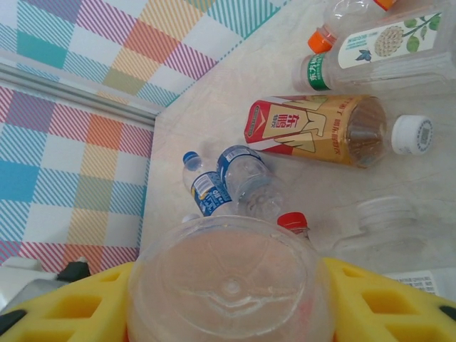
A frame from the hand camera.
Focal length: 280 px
**Question:** To get the bottle at pixel (345, 130) more centred, should the arm rotate the camera a bit right?
**Answer:** Yes.

**Question:** If this shot were displayed mirrored, like a selfie preview, is the white printed label at pixel (401, 38) on the right or left of the blue label at pixel (209, 194)?
**Answer:** Left.

**Question:** Suppose you list the objects from nearest to farthest relative to the camera. Is the blue label at pixel (209, 194) listed earlier than the white cap at pixel (412, 133)?
**Answer:** No.

**Question:** If you flipped this picture across its horizontal axis, on which side of the white cap at pixel (412, 133) would the blue label at pixel (209, 194) be: left or right?
**Answer:** Left.

**Question:** If the bottle at pixel (345, 130) and the white cap at pixel (412, 133) were each packed in a box cut exactly to size, which box would the white cap at pixel (412, 133) go into, the bigger box or the smaller box?
**Answer:** The smaller box.

